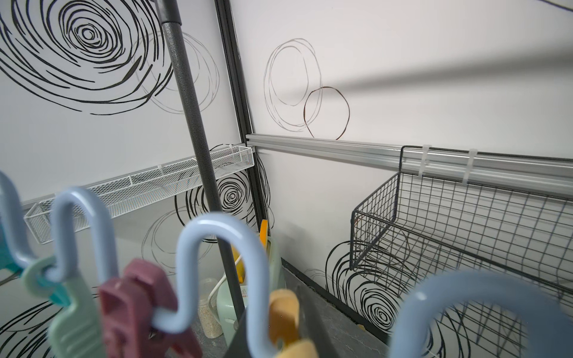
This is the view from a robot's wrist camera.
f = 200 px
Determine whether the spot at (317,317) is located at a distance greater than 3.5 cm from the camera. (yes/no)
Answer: yes
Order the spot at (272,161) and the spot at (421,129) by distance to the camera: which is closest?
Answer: the spot at (421,129)
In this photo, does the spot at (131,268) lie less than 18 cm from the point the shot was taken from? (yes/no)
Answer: yes
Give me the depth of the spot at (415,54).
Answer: 29.1 cm
